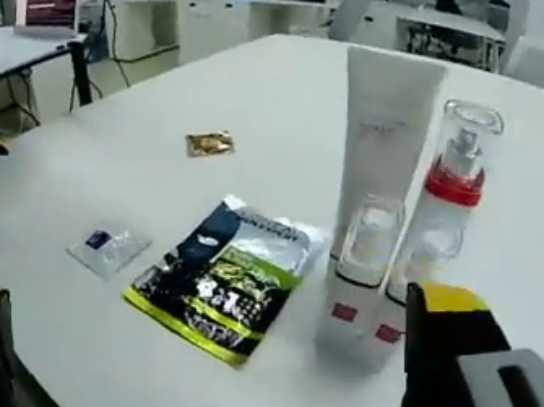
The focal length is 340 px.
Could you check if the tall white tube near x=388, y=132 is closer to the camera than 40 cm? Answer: Yes
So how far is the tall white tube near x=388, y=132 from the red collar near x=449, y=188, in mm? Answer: 50 mm
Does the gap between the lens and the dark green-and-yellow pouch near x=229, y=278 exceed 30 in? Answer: No
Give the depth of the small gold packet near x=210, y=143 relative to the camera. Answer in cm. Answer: 47.6 cm
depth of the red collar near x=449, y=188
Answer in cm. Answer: 18.1 cm
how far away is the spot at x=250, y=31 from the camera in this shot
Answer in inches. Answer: 100.9 in
